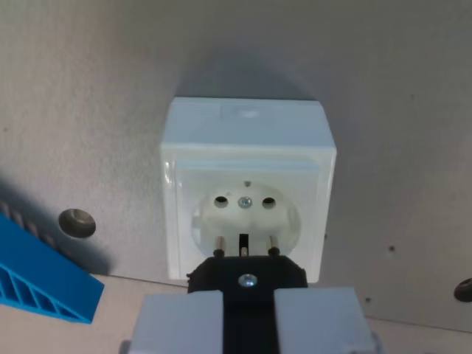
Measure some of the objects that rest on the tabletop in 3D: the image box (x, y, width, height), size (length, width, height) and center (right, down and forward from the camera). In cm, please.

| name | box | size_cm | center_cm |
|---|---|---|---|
| white power socket | [161, 97, 175, 185] | [6.0, 5.8, 4.8] | [0.4, 0.2, 18.2] |

